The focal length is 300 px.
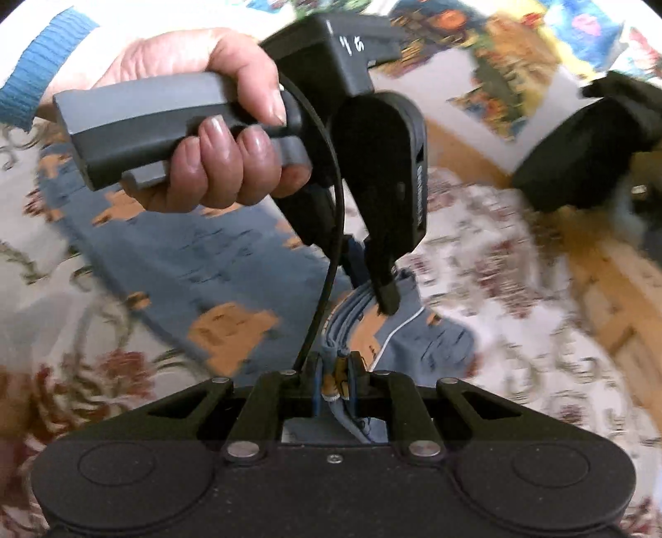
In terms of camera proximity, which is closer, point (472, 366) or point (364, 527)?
point (364, 527)

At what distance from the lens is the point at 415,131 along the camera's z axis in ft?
0.42

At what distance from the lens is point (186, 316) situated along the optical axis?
190 mm

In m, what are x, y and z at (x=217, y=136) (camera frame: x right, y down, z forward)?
(-0.044, -0.056, 0.101)

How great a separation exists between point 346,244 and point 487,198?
0.54m

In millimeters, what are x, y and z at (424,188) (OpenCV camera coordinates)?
(47, -51, 152)

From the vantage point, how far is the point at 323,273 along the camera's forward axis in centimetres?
29.9

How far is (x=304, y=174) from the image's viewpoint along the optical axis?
0.468 ft

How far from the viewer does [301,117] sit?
13.1cm

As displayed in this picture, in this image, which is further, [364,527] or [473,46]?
[473,46]

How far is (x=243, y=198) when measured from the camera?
12.7cm

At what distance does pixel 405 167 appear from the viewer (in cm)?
14.3

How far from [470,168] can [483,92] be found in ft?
0.82

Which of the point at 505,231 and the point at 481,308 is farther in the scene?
the point at 505,231

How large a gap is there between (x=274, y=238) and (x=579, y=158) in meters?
0.62

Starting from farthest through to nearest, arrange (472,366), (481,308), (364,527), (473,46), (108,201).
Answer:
(473,46) > (481,308) > (472,366) > (108,201) > (364,527)

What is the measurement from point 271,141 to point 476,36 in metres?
0.93

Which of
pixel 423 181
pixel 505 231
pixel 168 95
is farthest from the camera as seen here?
pixel 505 231

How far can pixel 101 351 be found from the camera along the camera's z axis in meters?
0.14

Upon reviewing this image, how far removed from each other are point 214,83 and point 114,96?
42 mm

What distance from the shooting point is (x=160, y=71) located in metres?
0.09

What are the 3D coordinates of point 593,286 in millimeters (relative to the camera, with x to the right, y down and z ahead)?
(551, 1, 492)

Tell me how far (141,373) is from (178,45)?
6.67 inches
